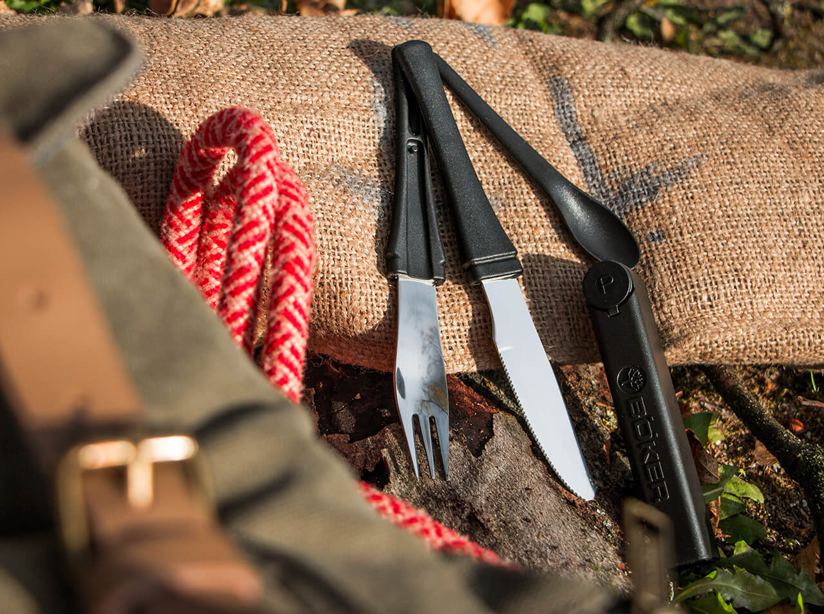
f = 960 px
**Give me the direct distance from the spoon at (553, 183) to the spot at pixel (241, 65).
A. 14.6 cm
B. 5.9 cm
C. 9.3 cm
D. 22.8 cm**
A. 14.6 cm

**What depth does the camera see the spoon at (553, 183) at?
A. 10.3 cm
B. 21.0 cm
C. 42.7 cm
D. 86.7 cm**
C. 42.7 cm

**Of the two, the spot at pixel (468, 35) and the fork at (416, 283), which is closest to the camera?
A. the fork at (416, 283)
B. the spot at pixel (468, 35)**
A. the fork at (416, 283)

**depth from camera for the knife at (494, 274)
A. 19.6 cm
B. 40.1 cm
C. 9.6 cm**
B. 40.1 cm

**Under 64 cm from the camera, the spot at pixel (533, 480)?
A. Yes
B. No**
A. Yes

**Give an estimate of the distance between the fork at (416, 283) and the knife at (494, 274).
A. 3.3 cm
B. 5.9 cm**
A. 3.3 cm

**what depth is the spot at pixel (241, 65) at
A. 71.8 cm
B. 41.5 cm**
B. 41.5 cm

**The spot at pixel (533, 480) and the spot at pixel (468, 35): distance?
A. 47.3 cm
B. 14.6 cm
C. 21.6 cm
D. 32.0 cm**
C. 21.6 cm

